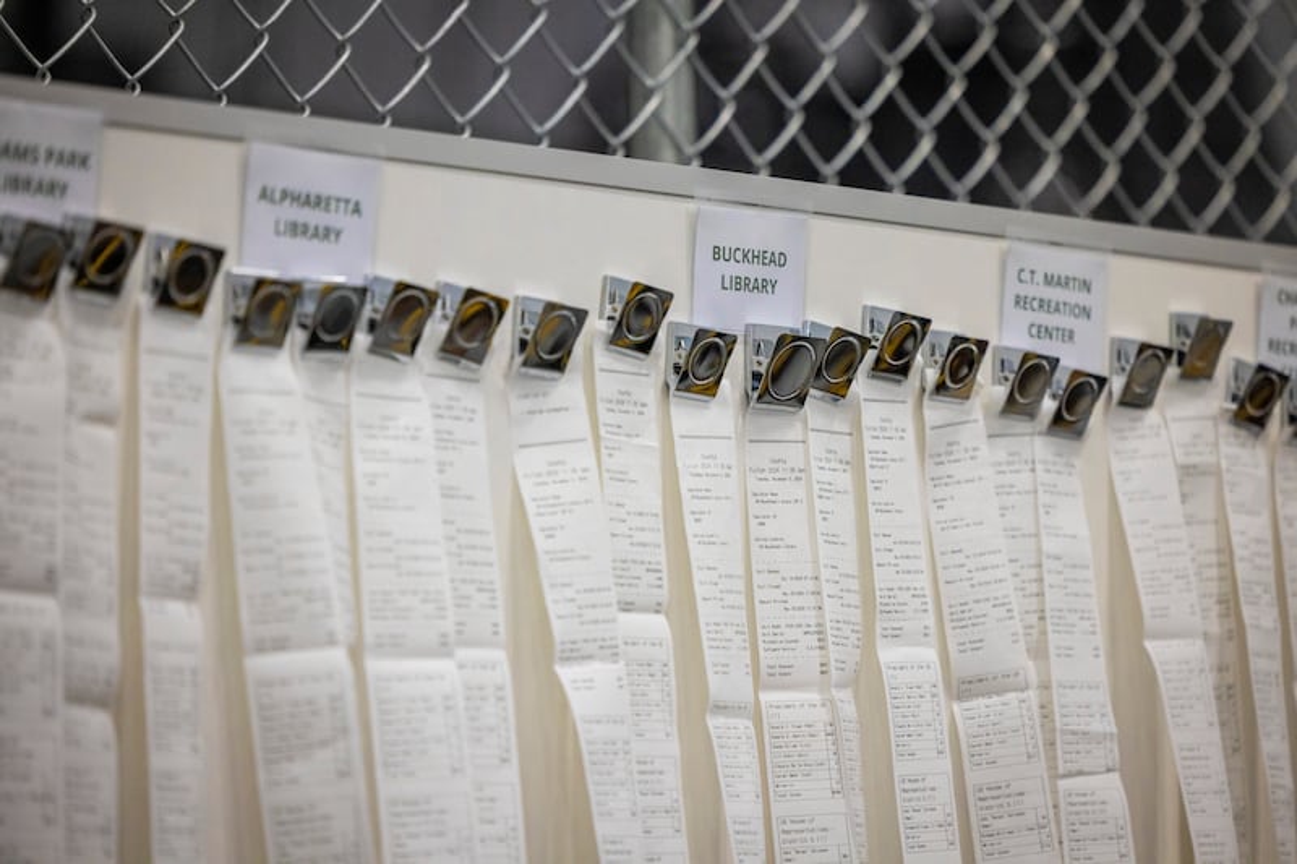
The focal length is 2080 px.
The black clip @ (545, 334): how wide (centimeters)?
6.4
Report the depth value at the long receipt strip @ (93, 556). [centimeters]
186.7
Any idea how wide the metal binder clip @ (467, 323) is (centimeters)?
5.8
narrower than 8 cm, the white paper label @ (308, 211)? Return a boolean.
false
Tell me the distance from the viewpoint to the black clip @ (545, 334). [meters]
2.038
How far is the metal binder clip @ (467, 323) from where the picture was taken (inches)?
79.1
